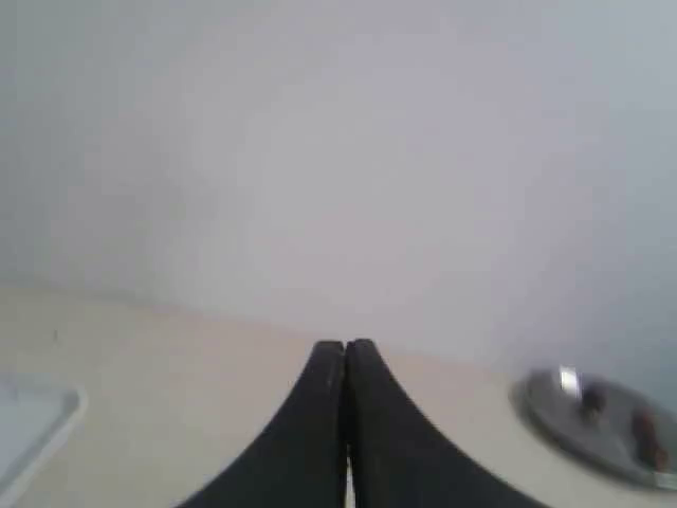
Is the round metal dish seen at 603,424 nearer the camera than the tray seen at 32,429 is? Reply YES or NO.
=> NO
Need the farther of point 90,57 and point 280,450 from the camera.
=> point 90,57
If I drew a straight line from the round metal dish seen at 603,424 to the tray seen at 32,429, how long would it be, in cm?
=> 59.5
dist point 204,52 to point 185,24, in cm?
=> 3.5
